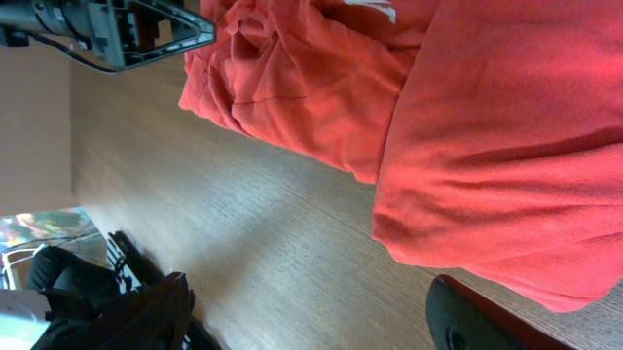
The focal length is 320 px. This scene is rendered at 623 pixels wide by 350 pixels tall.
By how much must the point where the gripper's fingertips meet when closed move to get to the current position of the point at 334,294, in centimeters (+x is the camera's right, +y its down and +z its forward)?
(2.3, 7.0, 18.1)

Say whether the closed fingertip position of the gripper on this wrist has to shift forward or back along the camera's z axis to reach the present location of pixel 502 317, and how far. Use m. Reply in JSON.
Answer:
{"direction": "back", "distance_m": 0.029}

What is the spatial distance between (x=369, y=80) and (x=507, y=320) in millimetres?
178

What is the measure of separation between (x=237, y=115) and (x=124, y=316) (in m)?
0.241

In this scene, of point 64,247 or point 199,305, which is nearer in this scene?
point 199,305

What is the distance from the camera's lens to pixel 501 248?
15.9cm

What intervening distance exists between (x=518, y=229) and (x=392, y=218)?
0.216 ft

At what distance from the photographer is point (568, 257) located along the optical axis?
5.85 inches

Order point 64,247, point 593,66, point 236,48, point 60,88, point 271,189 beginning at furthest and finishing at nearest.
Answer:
point 64,247
point 60,88
point 271,189
point 236,48
point 593,66

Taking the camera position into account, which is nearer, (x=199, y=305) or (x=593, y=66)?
(x=593, y=66)

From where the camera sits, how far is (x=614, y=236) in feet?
0.453

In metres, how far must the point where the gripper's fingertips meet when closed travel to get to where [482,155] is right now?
0.112

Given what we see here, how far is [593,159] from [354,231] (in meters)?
0.160

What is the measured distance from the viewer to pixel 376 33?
0.216 m

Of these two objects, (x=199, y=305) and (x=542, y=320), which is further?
(x=199, y=305)

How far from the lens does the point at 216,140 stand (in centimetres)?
37.6

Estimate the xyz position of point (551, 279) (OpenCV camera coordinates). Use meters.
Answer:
(0.121, 0.053, 0.155)

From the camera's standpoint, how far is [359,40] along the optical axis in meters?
0.216

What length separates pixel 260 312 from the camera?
345 mm

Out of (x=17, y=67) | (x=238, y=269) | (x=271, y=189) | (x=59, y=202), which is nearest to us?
(x=271, y=189)

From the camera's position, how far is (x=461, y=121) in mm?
160

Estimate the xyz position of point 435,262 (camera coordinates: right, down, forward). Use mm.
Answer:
(73, 50, 180)

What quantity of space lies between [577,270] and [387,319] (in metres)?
0.133

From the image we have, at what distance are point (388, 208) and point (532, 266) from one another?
79 millimetres

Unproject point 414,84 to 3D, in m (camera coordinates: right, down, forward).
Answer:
(0.061, -0.052, 0.183)

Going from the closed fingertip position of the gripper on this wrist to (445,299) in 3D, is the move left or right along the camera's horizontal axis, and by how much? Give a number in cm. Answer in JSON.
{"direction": "right", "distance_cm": 3.7}

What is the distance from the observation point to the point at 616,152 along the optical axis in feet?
0.411
